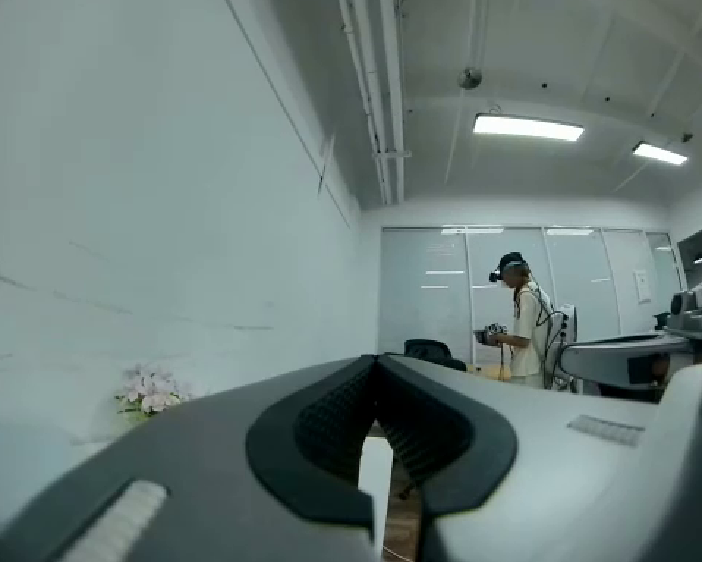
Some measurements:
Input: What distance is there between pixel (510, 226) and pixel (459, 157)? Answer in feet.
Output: About 4.0ft, straight-line.
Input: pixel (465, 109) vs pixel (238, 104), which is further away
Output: Pixel (465, 109) is more distant.
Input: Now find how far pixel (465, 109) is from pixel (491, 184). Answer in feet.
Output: 3.5ft
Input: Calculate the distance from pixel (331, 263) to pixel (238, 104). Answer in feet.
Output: My estimate is 4.2ft.
